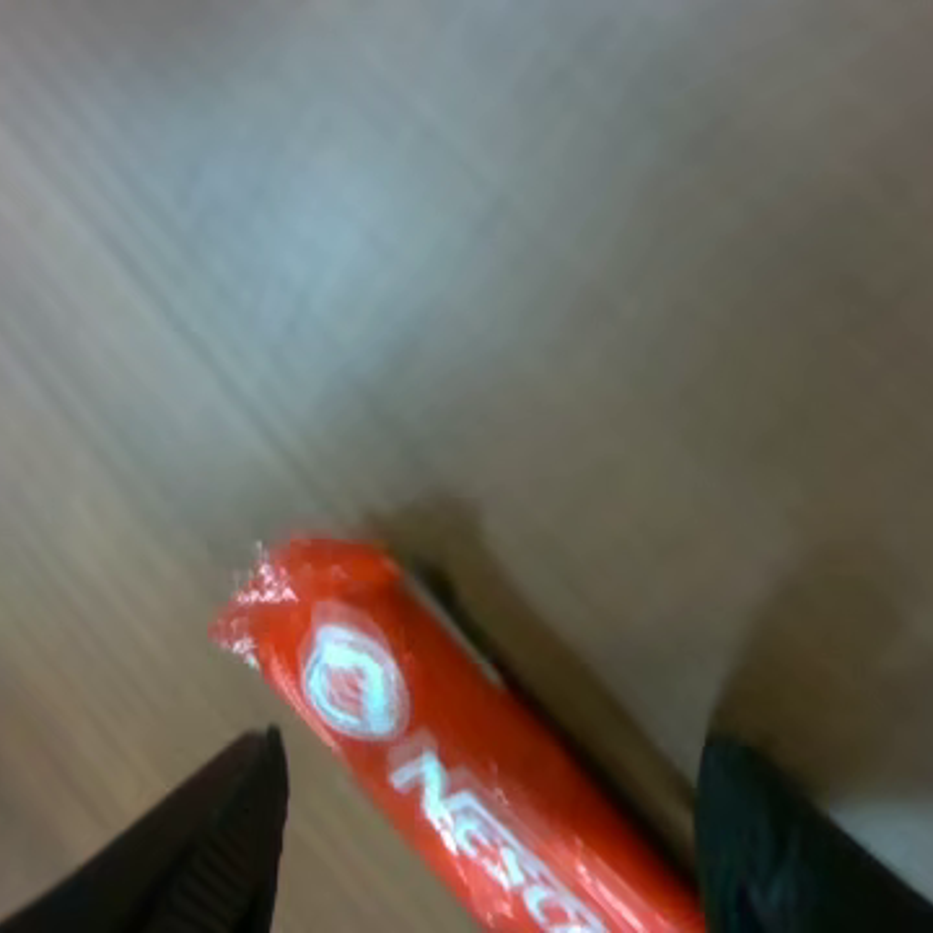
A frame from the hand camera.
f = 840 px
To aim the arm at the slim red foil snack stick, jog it 2 mm left and 2 mm down.
